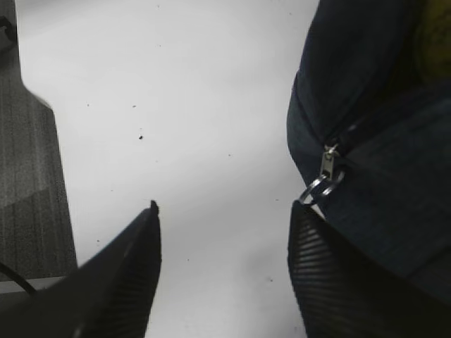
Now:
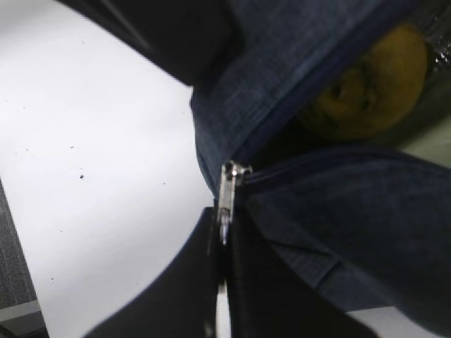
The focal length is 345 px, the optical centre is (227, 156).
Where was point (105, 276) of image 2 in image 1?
hidden
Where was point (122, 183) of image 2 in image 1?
[182, 148]
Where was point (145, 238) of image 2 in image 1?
[202, 209]
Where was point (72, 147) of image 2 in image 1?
[134, 106]
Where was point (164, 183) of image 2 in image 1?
[228, 153]
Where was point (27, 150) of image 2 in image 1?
[86, 105]
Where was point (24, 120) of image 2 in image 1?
[87, 75]
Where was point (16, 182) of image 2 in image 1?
[72, 135]
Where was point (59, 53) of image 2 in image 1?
[129, 12]
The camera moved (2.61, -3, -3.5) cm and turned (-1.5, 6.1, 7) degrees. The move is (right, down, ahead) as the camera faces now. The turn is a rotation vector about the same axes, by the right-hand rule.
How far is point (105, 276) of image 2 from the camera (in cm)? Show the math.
In image 1: hidden, so can't triangulate
Depth ~ 26.1 cm
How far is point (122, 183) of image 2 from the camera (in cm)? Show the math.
In image 1: (182, 148)
Lens distortion: small
With the camera's turn undone = (182, 148) rotated by (1.5, -6.1, -7) degrees = (143, 147)
Disparity in y = 147 - 183 = -36 px
Pixels from centre = 147 - 156 = -9 px
Depth = (focal length * move down - pixels from centre * move ahead) / disparity = (345 * (-3) - (-9) * (-3.5)) / (-36) = (-1035 - 31.5) / (-36) = -1066.5 / (-36) = 29.6 cm
